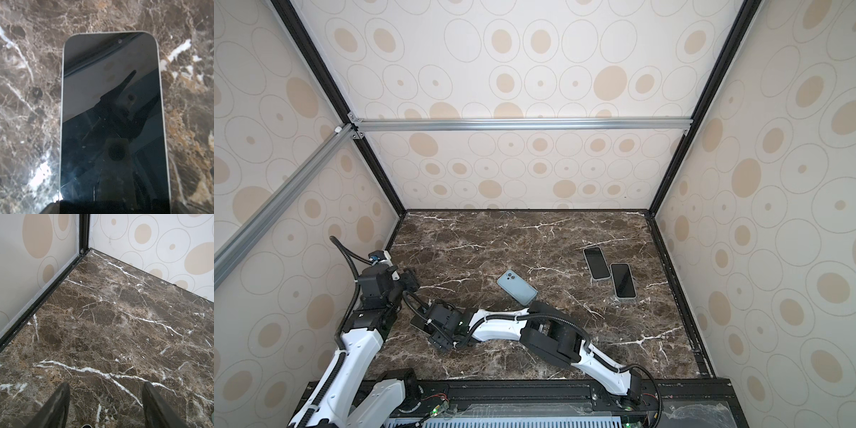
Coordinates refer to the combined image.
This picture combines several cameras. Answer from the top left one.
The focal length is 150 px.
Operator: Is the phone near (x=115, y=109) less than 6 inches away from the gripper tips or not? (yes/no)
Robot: yes
